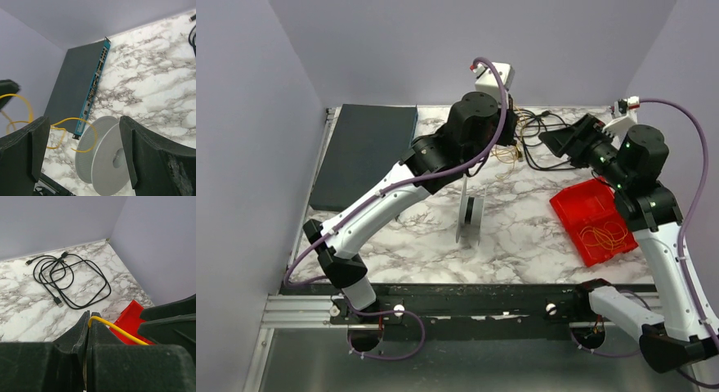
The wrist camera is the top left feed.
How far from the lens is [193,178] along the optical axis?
0.050 m

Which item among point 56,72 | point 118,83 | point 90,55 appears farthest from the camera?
point 56,72

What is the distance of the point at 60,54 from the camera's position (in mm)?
1023

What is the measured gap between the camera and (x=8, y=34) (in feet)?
2.596

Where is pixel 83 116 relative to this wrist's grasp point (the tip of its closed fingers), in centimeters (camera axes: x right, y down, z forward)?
(-5.1, 5.6, 52.8)

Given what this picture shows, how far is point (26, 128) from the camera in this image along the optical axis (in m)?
0.105

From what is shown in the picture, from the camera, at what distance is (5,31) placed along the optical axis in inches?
30.77

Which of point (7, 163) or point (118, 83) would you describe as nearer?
point (7, 163)

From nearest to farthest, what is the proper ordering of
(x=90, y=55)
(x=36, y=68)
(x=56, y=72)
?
(x=90, y=55), (x=36, y=68), (x=56, y=72)

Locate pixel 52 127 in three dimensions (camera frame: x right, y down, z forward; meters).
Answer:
(-0.221, 0.143, 0.774)

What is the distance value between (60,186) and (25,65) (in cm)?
62.8

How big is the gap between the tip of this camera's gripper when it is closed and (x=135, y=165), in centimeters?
6.3

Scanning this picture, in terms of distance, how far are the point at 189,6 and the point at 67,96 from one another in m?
0.591

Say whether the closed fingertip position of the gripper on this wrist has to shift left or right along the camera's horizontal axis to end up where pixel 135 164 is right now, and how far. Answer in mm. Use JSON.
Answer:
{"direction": "right", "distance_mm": 36}

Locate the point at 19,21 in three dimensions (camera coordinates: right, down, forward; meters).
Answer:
(-0.420, -0.407, 0.832)

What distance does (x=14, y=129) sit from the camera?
2.615 feet

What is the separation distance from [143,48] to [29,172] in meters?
0.632

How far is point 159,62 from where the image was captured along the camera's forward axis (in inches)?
22.36

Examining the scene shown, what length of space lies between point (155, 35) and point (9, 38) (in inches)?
27.36

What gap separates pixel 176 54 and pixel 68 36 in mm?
580

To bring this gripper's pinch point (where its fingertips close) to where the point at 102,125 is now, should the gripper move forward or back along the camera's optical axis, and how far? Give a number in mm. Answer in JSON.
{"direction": "forward", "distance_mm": 295}

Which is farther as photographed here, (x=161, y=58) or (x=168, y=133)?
(x=161, y=58)

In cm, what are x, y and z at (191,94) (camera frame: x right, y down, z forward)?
(26.5, -0.9, 46.3)

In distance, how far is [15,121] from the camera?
80.9 cm

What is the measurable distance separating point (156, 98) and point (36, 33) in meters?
0.756

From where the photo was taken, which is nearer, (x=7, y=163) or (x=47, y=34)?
(x=7, y=163)

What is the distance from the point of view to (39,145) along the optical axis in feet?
0.379
